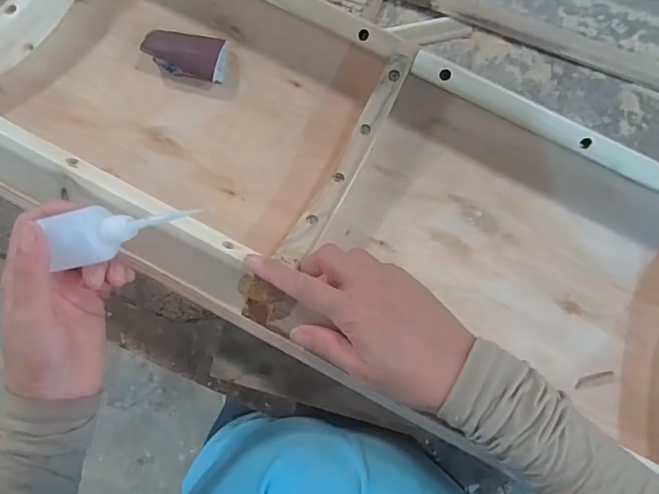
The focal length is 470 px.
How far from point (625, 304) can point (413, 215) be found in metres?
0.211

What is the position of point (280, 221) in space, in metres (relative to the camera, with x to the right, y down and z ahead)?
(-0.045, -0.023, 0.428)

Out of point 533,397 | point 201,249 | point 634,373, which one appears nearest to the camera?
point 533,397

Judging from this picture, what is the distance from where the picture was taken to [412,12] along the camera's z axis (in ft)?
1.626

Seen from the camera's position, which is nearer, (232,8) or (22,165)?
(22,165)

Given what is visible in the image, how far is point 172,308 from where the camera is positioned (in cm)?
46.3

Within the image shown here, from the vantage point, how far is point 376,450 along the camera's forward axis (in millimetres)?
367

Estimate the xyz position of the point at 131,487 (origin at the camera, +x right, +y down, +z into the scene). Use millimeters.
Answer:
(-532, 641, 1247)

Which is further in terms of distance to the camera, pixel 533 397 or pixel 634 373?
pixel 634 373

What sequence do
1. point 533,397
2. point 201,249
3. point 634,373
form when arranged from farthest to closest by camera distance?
point 634,373, point 201,249, point 533,397

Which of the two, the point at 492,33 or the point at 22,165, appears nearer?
the point at 22,165

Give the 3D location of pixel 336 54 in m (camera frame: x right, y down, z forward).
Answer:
(0.005, -0.189, 0.465)

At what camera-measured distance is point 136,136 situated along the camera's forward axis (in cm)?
44.1

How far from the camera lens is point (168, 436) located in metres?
1.254

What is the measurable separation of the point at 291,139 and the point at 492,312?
0.815 feet

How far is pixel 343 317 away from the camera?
303 mm

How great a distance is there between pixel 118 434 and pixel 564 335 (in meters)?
1.209

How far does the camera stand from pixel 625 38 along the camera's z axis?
0.493m

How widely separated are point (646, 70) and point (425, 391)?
1.394 feet

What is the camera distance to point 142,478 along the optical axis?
125.1 centimetres

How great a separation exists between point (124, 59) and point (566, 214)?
18.32 inches

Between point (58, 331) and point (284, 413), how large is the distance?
0.793 ft

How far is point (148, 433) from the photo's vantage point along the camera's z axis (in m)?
1.263
